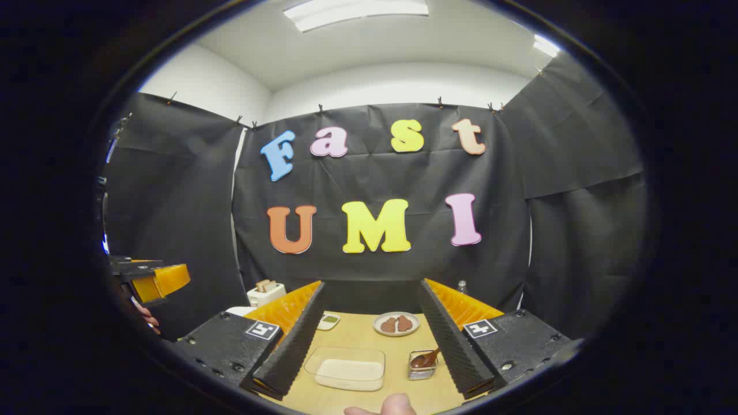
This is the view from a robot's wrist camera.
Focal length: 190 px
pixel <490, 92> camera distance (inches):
50.0
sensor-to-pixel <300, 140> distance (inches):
42.7
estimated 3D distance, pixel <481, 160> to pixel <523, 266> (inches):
31.9
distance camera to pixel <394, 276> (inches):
36.0
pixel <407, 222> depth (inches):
38.8
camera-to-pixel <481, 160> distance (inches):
39.6
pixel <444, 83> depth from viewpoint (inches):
53.3
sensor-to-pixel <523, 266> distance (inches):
31.6
